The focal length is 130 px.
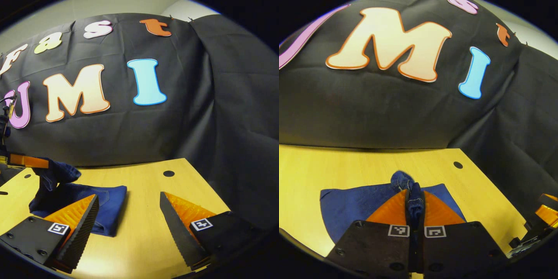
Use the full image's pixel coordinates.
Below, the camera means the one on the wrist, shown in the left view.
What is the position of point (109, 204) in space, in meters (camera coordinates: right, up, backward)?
(-0.095, -0.243, -0.346)

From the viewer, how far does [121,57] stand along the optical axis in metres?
0.54

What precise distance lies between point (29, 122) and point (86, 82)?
1.463ft

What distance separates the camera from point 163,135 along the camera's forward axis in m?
0.67

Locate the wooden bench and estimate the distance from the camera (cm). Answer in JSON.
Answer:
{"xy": [146, 232], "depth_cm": 26.1}

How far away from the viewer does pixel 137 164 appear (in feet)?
2.31

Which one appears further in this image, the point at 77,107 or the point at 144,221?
the point at 77,107

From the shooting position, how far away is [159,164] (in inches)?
26.78

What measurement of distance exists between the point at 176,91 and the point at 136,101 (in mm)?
228

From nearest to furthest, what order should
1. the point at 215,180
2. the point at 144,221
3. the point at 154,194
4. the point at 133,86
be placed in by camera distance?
the point at 144,221 → the point at 154,194 → the point at 133,86 → the point at 215,180

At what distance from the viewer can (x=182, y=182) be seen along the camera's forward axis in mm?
485

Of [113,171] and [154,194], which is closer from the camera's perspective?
[154,194]

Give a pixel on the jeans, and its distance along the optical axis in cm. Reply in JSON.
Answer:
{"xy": [113, 202], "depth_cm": 35.4}

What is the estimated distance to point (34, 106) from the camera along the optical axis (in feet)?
1.66

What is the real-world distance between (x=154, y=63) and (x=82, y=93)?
16.94 inches

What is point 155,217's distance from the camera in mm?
319

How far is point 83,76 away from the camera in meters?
0.53

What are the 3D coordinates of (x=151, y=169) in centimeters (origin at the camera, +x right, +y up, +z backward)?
(6.6, -18.0, -62.7)

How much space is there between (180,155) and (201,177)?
25.8 centimetres
